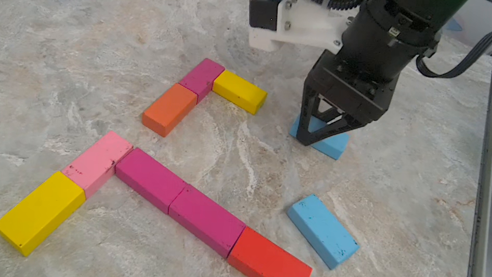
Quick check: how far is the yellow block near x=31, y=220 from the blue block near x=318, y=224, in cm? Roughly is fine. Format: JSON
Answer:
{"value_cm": 23}
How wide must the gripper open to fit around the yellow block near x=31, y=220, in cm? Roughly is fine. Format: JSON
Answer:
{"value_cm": 3}
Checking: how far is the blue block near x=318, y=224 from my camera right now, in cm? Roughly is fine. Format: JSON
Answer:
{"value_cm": 30}
